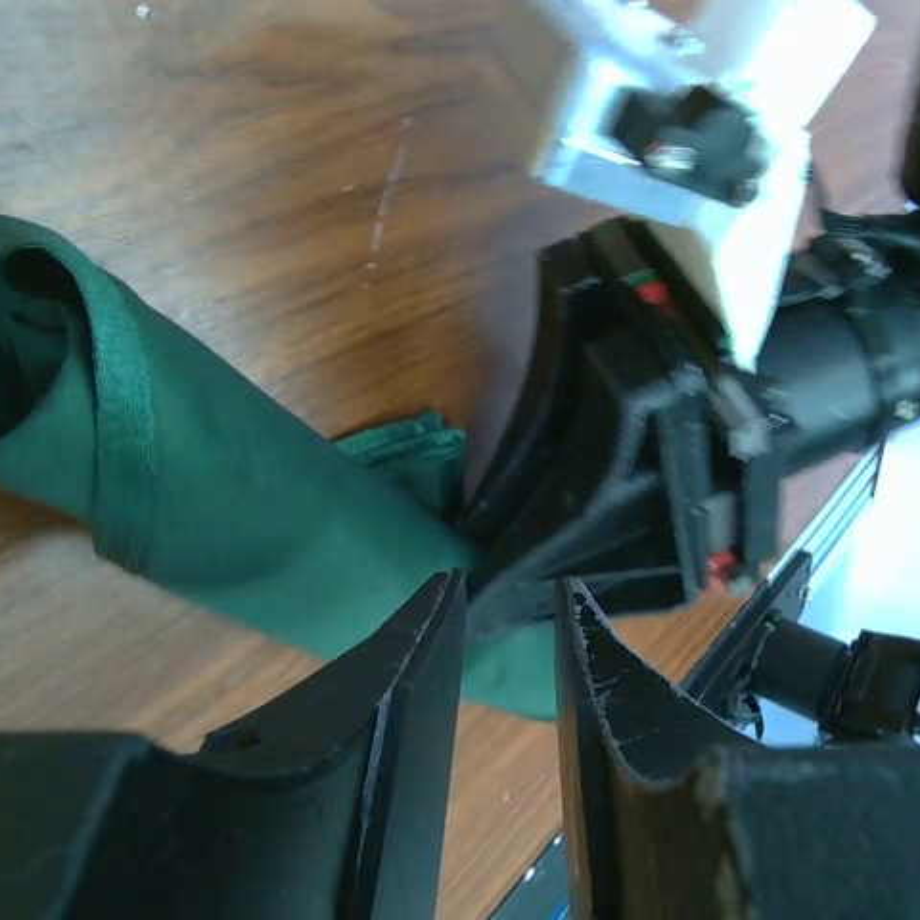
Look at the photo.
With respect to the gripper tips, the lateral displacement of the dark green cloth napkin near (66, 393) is 7 cm left.
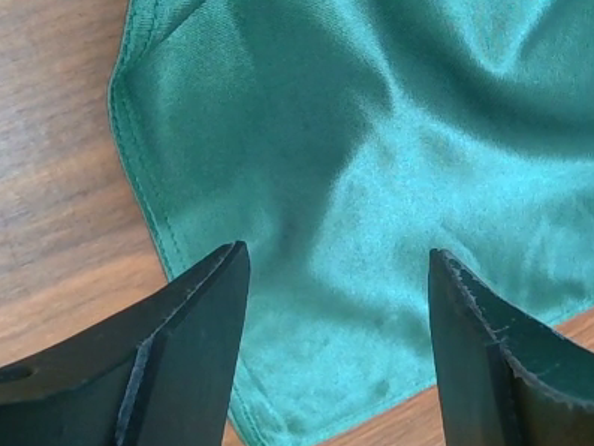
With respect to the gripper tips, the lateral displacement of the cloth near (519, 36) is 6 cm right.
